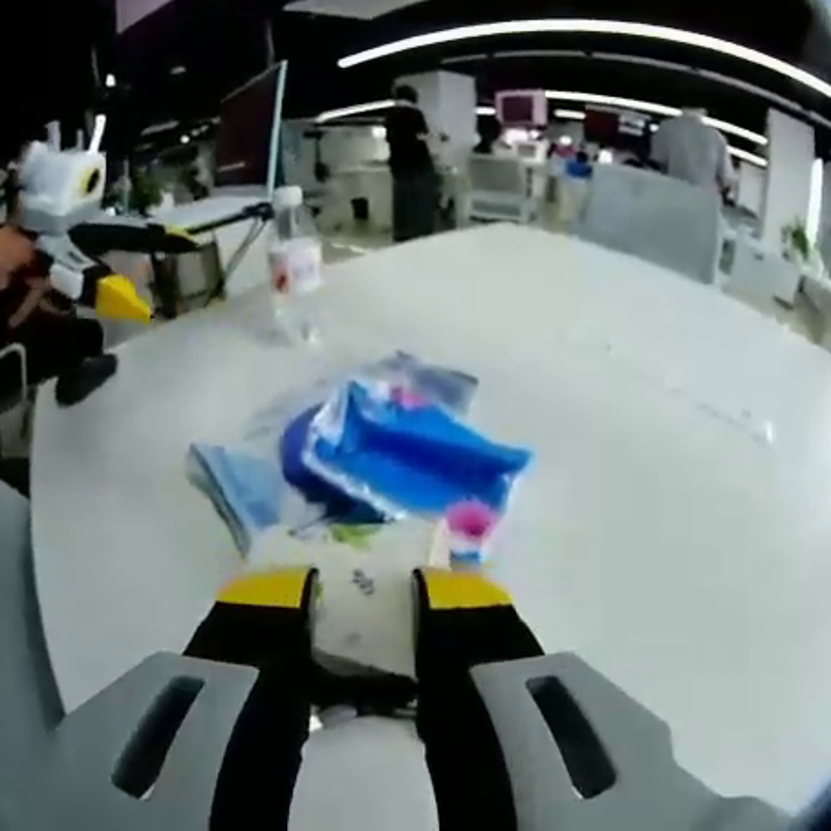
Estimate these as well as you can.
Quick one: depth of the bottle located at <293, 255>?
Answer:
Approx. 15.1 inches.
How wide is the bottle located at <293, 255> from the gripper's point of view?
Answer:
Approx. 2.2 inches.
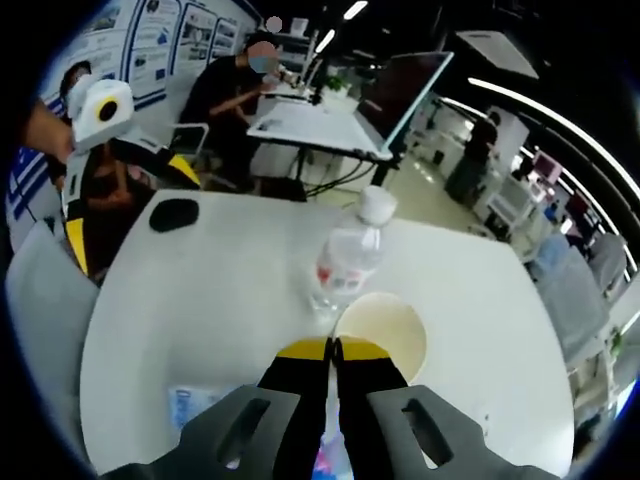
Quick one: depth of the paper cup located at <378, 317>?
Answer:
Approx. 5.4 inches.
